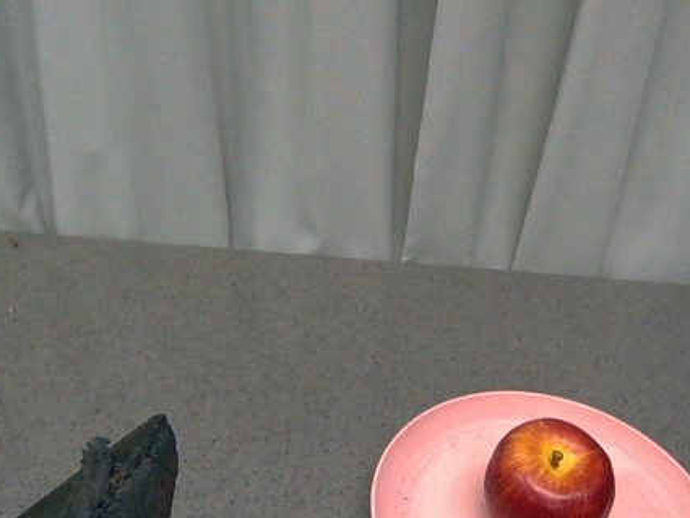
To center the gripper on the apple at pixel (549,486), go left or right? Right
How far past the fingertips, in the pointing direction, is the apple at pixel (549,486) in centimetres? ~20.0 cm
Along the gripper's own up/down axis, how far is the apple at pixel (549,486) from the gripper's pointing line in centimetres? Down: 20.6 cm
